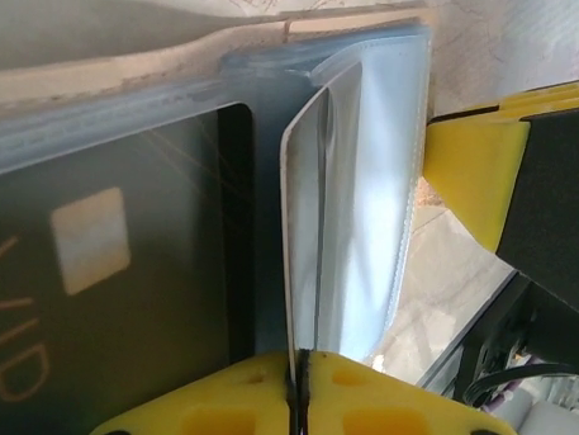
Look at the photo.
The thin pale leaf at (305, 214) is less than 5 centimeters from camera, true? Nope
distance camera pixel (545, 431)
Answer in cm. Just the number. 61
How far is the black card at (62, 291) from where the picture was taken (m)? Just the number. 0.07
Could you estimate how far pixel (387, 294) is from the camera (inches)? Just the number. 6
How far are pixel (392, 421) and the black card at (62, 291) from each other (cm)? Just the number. 5
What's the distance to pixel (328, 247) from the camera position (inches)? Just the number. 5
